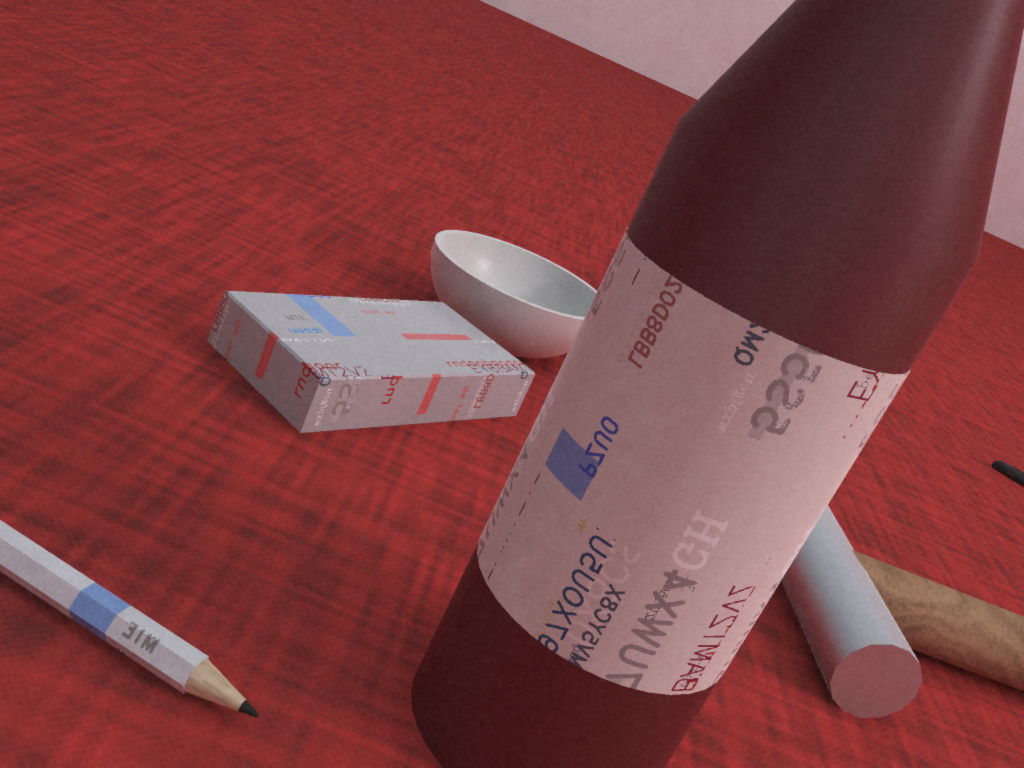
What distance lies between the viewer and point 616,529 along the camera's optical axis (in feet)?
0.618

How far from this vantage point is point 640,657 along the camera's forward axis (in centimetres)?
19.6

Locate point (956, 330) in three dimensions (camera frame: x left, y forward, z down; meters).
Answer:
(-0.482, 1.111, -0.058)

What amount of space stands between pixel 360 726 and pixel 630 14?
3510 millimetres

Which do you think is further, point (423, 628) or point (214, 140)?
point (214, 140)

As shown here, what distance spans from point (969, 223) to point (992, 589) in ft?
1.072

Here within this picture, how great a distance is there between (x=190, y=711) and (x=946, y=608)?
0.836ft

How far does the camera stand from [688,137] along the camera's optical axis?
0.181m

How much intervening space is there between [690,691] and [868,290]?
0.289 feet

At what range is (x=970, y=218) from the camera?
6.76 inches

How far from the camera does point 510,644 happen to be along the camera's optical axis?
204mm

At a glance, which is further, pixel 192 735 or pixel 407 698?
pixel 407 698

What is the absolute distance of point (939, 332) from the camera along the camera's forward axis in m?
1.048

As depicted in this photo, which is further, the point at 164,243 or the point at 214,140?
the point at 214,140

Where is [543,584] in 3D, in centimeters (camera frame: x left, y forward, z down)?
(-0.6, 19.8, 3.9)

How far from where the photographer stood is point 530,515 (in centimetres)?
20.1

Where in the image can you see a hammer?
(871,637)

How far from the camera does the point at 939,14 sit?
0.534 feet
